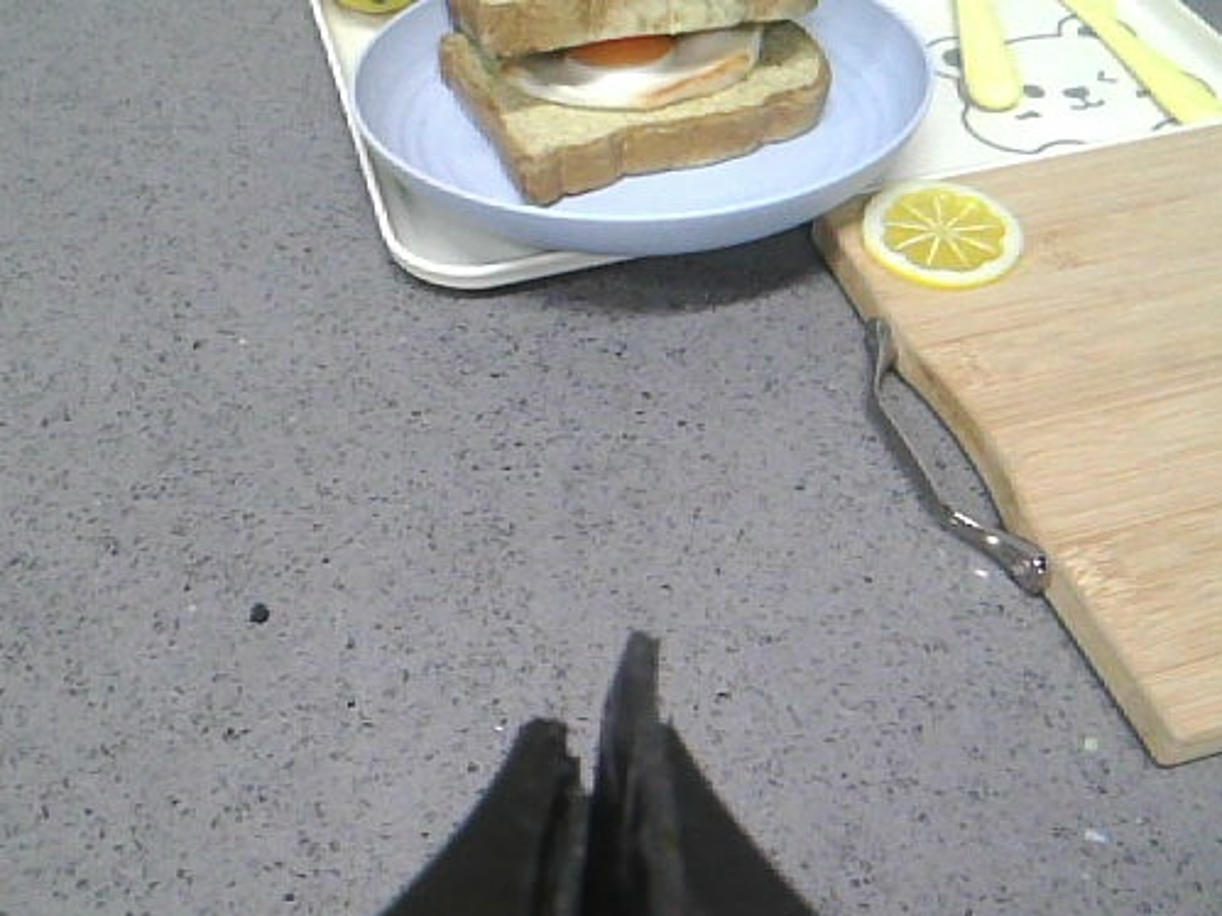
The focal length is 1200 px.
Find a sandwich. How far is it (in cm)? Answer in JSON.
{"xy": [588, 91], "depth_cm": 44.8}
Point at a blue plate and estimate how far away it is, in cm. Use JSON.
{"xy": [415, 123], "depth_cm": 47.8}
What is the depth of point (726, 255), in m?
0.456
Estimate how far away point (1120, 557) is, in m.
0.345
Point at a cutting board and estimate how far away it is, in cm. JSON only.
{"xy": [1164, 393], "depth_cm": 38.9}
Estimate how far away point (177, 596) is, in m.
0.359
